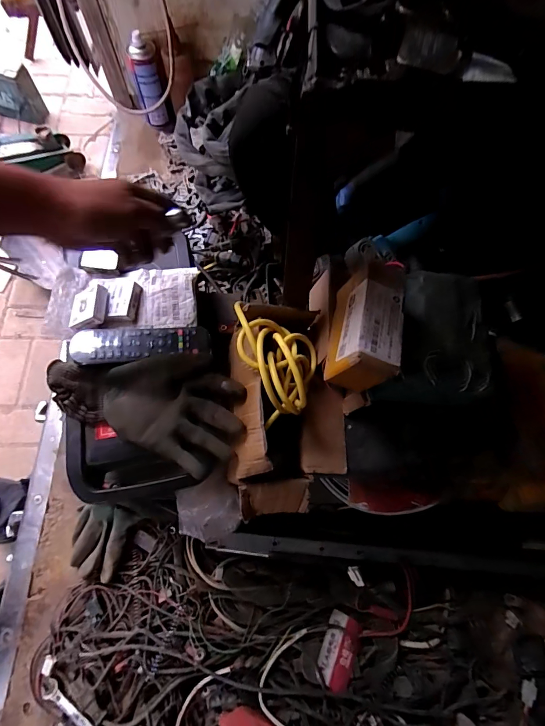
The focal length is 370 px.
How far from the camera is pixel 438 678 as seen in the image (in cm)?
53.1

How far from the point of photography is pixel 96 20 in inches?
30.23

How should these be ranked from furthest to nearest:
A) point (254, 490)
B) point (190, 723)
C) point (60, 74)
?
point (60, 74), point (190, 723), point (254, 490)

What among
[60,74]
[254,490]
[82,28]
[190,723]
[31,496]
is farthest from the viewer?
[60,74]

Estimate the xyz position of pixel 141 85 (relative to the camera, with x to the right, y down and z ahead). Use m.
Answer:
(-0.293, -0.622, 0.821)

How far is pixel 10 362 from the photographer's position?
1010mm

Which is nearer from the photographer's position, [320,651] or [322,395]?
[322,395]

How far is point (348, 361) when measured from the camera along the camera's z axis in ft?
1.072

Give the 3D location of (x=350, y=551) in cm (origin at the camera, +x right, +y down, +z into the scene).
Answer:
(12.1, 29.2, 56.8)

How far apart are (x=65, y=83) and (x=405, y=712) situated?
194.1cm

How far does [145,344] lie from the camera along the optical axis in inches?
17.00

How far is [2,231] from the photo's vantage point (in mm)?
300

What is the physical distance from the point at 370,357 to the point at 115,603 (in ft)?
1.845

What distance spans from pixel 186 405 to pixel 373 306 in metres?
0.223

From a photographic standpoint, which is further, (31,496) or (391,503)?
(31,496)

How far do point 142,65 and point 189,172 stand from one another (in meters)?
0.219

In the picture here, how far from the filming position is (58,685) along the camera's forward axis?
536 mm

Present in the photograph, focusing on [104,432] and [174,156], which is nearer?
[104,432]

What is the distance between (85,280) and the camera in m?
0.484

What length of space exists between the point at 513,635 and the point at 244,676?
417 millimetres

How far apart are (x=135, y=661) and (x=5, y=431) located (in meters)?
0.702

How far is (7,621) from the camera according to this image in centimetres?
56.6

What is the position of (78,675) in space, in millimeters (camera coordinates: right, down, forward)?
(-284, 458, 536)
